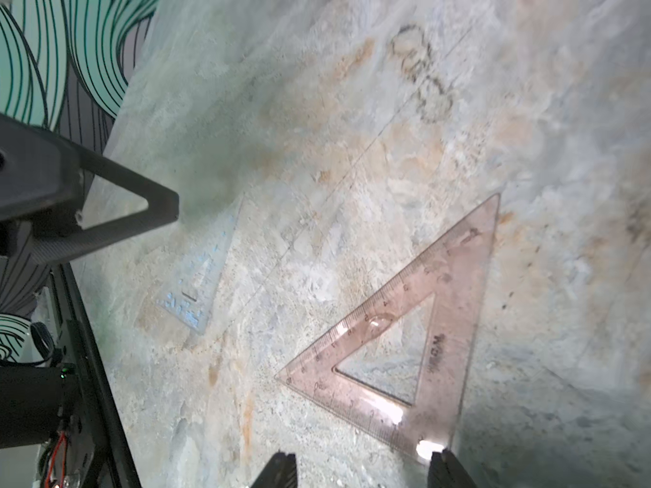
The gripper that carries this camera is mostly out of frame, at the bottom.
Q: From where this photo was taken, how far away is the pinkish-brown triangle ruler?
A) 4 in B) 8 in
A: A)
